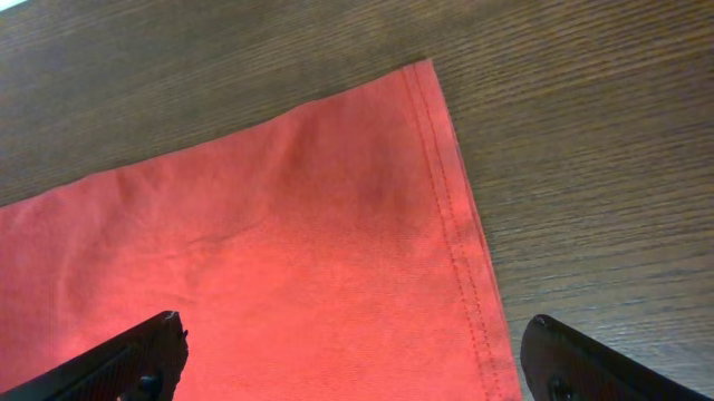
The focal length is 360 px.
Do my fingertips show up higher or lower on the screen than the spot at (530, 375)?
The fingertips are higher in the photo.
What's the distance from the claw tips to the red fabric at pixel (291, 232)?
101 mm, roughly.
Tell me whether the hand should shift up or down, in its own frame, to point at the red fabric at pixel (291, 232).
You'd move down.
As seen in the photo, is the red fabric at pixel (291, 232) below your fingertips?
No.
